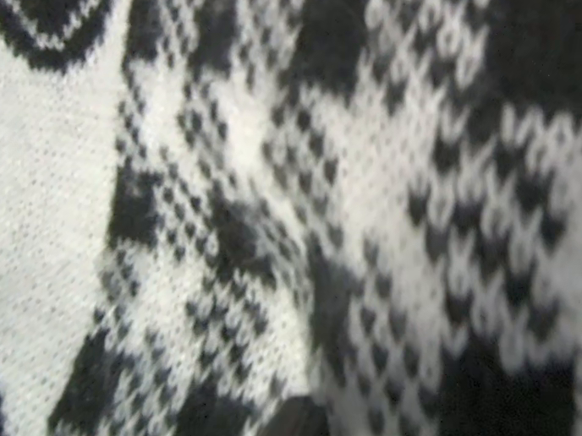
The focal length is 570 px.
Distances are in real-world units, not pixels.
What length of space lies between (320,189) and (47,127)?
0.374 feet

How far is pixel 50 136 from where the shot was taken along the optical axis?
0.605 feet

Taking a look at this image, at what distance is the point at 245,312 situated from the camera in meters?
0.13

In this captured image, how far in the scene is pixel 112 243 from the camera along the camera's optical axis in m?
0.17

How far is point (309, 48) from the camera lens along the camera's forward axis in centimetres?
9.9

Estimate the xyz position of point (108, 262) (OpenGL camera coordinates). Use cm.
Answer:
(-4.4, -0.9, -17.0)

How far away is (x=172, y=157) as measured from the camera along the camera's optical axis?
145mm

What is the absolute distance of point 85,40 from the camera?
0.560 ft

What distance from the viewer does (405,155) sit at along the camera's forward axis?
0.08 meters

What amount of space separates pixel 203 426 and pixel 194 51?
76mm

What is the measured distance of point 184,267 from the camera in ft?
0.49

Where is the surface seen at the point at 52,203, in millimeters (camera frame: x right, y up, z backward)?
(-63, 6, -186)

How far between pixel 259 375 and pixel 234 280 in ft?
0.06

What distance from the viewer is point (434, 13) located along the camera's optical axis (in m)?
0.08

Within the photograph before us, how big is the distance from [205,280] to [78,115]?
2.49 inches

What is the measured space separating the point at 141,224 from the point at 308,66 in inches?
2.92

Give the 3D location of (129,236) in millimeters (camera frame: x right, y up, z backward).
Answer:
(-38, -3, -163)
